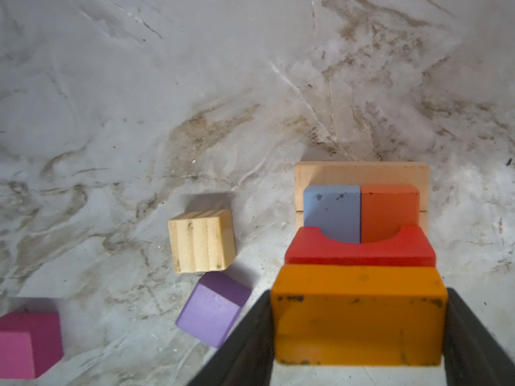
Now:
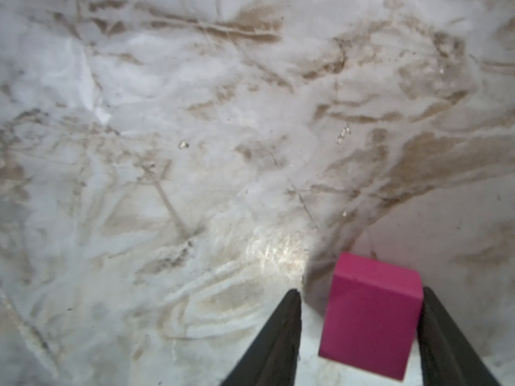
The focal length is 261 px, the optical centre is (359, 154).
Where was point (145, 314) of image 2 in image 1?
out of view
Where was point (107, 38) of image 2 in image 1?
out of view
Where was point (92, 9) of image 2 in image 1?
out of view
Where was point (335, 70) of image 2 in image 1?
out of view
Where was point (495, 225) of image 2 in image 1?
[83, 273]
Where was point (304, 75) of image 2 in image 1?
out of view
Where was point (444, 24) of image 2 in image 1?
[11, 177]
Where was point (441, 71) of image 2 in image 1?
[20, 201]
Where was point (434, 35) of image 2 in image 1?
[8, 184]
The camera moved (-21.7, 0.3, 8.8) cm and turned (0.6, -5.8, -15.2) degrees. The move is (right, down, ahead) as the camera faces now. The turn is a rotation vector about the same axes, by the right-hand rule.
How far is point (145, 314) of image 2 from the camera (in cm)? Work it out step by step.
Match in image 1: out of view, so can't triangulate
Depth by eye ≈ 11.2 cm
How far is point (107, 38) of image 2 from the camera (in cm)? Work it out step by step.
Match in image 1: out of view, so can't triangulate
Depth by eye ≈ 10.3 cm
